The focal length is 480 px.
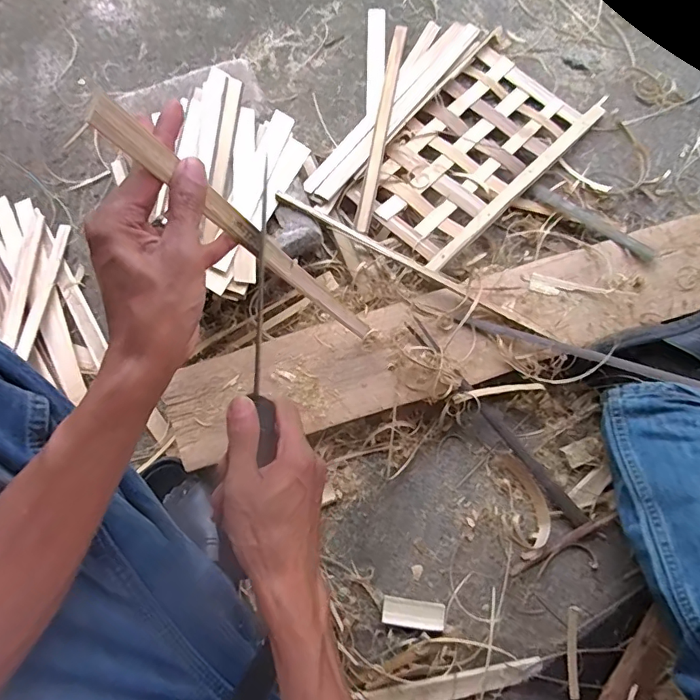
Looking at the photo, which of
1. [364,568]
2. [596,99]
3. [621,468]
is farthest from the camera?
[596,99]

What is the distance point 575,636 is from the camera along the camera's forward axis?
55.0 centimetres

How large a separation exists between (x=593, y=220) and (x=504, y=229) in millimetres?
118

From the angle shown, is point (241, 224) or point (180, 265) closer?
point (180, 265)

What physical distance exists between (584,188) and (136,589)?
728mm

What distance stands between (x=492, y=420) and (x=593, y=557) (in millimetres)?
207

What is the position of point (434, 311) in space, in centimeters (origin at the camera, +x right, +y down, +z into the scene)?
(10.6, -4.8, 59.9)

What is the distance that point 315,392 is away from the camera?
0.588 meters

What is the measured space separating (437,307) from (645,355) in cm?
25.5

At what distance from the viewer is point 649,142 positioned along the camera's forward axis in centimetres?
70.6

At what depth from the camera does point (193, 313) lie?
28.7 cm

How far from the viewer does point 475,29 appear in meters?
0.743

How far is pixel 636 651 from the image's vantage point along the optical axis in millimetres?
534

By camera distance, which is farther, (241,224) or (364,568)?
(364,568)

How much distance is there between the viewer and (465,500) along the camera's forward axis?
1.984 ft

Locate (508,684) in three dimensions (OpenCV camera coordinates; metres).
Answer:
(0.181, 0.382, 0.543)

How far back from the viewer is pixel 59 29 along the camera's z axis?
0.759 m

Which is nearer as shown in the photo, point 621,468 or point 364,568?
point 621,468

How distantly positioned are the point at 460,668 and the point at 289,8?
0.977 metres

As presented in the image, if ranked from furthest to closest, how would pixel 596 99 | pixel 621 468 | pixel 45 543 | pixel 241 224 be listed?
pixel 596 99 → pixel 621 468 → pixel 241 224 → pixel 45 543

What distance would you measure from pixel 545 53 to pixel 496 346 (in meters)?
0.500

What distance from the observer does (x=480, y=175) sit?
0.675m

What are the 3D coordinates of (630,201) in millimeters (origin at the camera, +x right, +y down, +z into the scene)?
(403, -214, 683)
